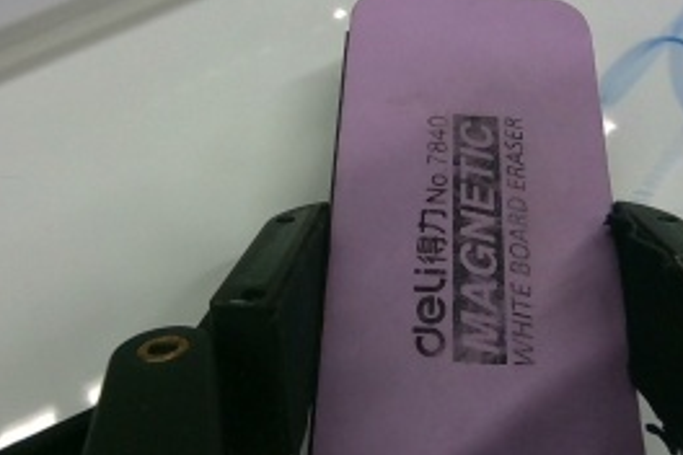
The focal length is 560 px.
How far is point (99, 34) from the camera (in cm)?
15.4
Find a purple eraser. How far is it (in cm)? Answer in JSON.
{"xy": [479, 425], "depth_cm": 7.8}
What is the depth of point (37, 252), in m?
0.129
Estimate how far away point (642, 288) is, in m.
0.081
